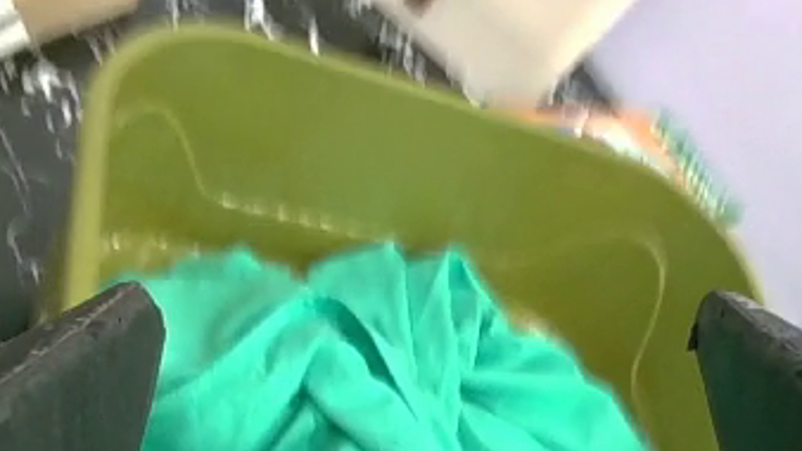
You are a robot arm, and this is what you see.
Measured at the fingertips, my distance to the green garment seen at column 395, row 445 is twenty-five centimetres.
